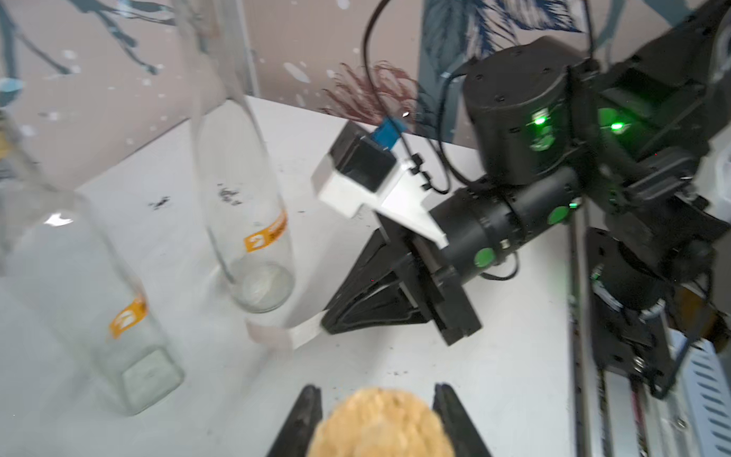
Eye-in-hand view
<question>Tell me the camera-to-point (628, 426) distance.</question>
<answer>~13.2 inches</answer>
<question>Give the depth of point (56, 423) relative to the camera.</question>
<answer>~13.3 inches</answer>
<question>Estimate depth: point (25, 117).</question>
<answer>~19.8 inches</answer>
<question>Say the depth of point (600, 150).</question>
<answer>~8.8 inches</answer>
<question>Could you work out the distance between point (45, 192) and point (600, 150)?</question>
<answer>~13.6 inches</answer>
